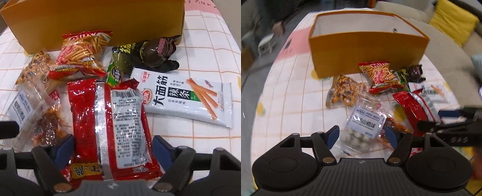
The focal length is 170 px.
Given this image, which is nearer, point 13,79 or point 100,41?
point 100,41

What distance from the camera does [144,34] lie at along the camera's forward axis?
0.243m

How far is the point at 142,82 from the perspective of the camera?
215mm

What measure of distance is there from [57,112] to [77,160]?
0.092 metres

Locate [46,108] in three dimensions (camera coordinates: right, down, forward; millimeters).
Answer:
(-90, 13, 196)

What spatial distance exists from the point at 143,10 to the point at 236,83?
16.5cm

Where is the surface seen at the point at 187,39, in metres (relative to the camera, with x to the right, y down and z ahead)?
(0.113, -0.097, 0.259)

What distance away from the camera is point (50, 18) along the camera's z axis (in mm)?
227

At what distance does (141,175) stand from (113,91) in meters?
0.072

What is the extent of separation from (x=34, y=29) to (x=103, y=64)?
0.138 m

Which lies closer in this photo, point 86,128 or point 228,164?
point 228,164

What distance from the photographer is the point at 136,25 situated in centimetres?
23.0

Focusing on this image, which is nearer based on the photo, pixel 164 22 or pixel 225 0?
pixel 164 22

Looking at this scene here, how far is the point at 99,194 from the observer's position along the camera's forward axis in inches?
2.04

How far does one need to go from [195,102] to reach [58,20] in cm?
22.3

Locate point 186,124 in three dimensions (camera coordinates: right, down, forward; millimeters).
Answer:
(77, 31, 187)

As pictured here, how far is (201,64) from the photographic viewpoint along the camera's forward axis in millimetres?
228

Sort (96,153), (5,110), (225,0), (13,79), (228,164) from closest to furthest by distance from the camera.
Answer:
(228,164)
(96,153)
(5,110)
(13,79)
(225,0)

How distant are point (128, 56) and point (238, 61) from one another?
0.587 feet

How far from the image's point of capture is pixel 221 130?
0.572 feet

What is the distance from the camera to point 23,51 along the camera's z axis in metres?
0.315

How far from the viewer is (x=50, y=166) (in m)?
0.069

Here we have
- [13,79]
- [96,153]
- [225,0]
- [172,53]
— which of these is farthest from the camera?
[225,0]
